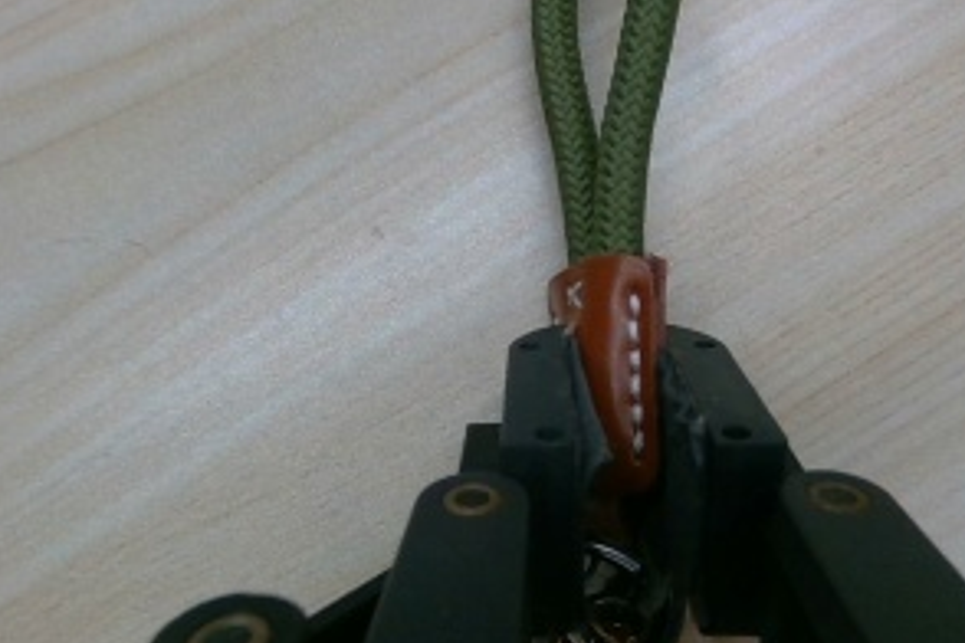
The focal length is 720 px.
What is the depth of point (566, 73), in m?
0.093
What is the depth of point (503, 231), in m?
0.118
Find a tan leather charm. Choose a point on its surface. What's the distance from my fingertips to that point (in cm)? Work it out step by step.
Where the fingertips would meet: at (615, 382), depth ≈ 11.4 cm
Tan leather charm: at (608, 290), depth ≈ 8.6 cm
Ahead = object depth - fingertip depth = 8.6 - 11.4 = -2.8 cm
Right of the fingertips ≈ -0.3 cm
Down from the fingertips ≈ -1.3 cm
Distance = sqrt(ahead^2 + right^2 + down^2) = sqrt((-2.8)^2 + (-0.3)^2 + (-1.3)^2) = 3.1 cm
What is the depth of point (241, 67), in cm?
12.0
